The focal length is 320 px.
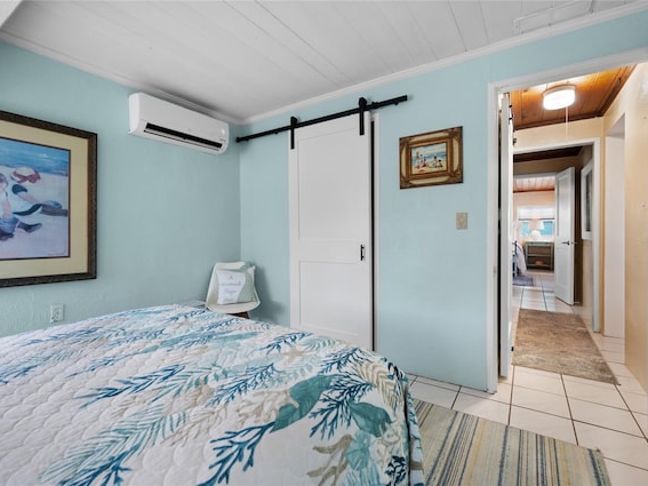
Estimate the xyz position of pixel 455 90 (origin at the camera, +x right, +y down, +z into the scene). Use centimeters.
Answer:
(95, -110, 233)

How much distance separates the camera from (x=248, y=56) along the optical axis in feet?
7.40

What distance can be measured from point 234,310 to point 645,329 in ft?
10.2

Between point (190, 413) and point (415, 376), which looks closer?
point (190, 413)

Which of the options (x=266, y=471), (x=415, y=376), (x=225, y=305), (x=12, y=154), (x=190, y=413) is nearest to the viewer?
(x=266, y=471)

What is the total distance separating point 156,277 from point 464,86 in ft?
9.40

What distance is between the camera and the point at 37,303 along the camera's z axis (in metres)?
2.06

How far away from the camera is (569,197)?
190 inches

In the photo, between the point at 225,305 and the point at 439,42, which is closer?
the point at 439,42

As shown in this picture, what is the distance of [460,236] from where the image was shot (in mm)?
2329

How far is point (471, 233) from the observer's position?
2.29 meters

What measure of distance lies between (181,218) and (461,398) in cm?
269

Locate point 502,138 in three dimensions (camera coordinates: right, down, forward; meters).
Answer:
(1.32, -0.77, 2.41)

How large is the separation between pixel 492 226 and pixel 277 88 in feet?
6.74

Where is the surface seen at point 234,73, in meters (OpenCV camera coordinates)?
(-0.70, -1.32, 2.50)

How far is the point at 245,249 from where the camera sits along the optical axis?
3535 millimetres

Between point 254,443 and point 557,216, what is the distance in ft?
20.7

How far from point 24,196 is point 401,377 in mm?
2453

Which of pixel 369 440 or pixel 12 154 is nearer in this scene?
pixel 369 440

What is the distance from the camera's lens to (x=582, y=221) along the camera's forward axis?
4564 millimetres

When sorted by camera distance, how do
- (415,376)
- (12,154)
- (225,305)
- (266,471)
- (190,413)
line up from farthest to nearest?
(225,305)
(415,376)
(12,154)
(190,413)
(266,471)

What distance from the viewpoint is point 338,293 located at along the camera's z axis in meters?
2.88

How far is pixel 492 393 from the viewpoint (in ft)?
7.33
